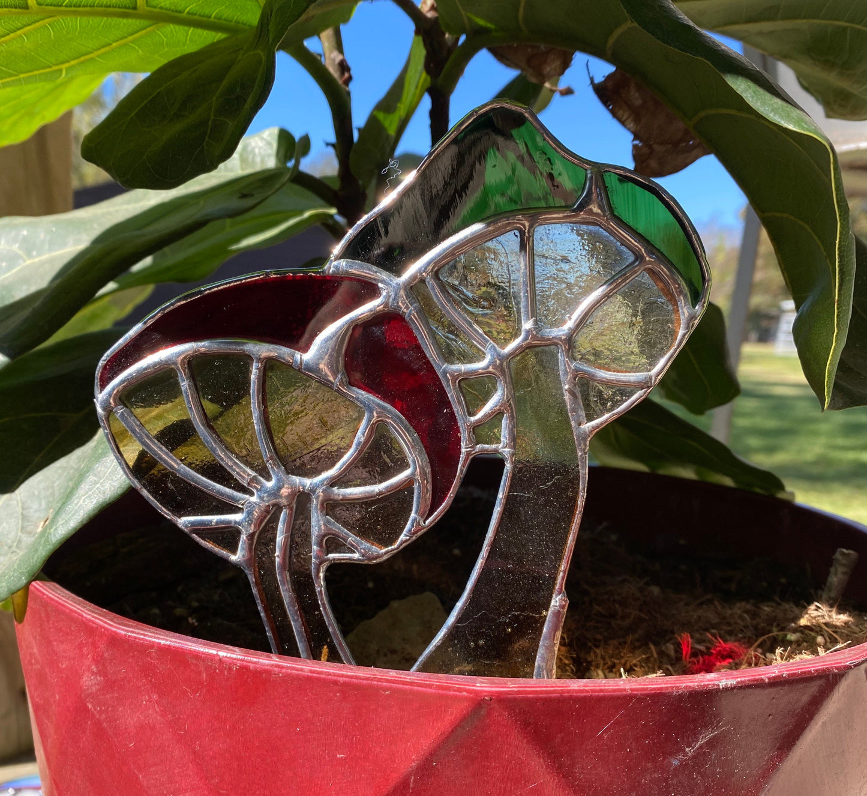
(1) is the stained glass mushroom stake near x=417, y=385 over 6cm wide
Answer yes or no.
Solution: Yes.
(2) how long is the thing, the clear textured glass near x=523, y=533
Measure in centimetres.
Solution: 8.9cm.
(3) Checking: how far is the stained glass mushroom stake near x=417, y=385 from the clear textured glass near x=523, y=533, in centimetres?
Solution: 4.9cm.
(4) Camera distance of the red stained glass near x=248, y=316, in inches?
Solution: 9.9in.
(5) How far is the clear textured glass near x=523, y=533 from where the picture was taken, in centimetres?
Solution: 26.7cm.
